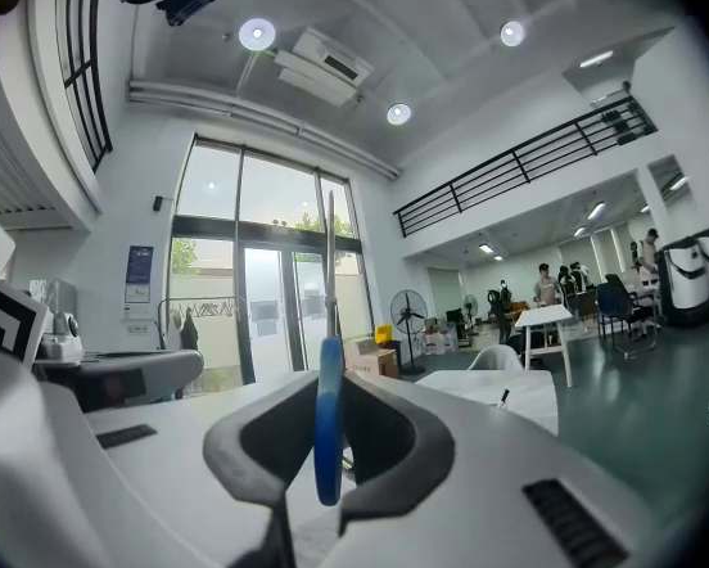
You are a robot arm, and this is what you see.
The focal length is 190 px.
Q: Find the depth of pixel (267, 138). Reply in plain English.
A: Roughly 2.79 m.
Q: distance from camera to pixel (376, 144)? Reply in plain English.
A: Approximately 4.58 m.
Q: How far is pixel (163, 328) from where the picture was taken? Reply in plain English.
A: Looks like 1.52 m.
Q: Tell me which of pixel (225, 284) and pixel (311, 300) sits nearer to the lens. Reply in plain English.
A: Pixel (225, 284) is closer.
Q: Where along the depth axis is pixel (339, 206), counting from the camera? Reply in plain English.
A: Pixel (339, 206) sits about 4.13 m away.
